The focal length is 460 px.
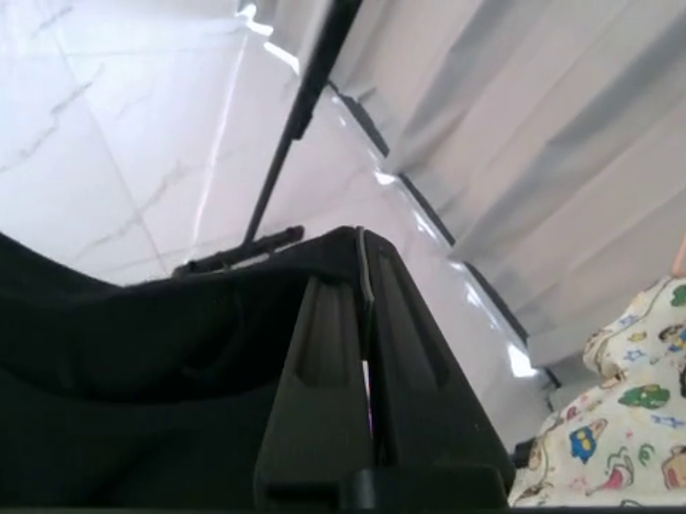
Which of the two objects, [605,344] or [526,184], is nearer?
[605,344]

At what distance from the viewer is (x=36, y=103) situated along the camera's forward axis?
4.118ft

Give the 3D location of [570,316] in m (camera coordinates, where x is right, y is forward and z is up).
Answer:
(0.661, 1.391, -0.173)

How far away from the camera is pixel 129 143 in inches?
52.07

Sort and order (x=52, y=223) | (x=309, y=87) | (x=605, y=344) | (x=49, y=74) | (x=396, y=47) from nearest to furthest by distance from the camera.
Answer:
(x=605, y=344), (x=309, y=87), (x=52, y=223), (x=49, y=74), (x=396, y=47)

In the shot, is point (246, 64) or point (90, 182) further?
point (246, 64)

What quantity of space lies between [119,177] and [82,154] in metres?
0.119

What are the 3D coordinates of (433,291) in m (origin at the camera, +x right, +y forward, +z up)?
(0.279, 1.468, -0.109)

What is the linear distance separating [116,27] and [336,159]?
0.890 meters

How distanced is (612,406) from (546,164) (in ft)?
2.919

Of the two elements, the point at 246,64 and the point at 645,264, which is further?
the point at 246,64

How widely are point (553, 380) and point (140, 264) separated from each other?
48.40 inches

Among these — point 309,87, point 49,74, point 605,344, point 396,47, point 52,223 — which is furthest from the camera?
point 396,47

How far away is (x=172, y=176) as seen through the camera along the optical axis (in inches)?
52.05

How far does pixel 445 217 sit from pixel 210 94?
905mm

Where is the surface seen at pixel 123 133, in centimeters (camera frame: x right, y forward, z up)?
(-65.0, 133.2, 36.6)

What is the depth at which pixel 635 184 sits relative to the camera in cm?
117.7

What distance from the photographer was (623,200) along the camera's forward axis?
3.967 ft

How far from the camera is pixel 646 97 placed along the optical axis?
108.7 centimetres

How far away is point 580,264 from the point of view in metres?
1.346

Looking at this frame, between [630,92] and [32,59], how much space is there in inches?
64.20

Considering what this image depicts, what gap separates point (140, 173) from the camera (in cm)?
128.3

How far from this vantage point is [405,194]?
5.452ft
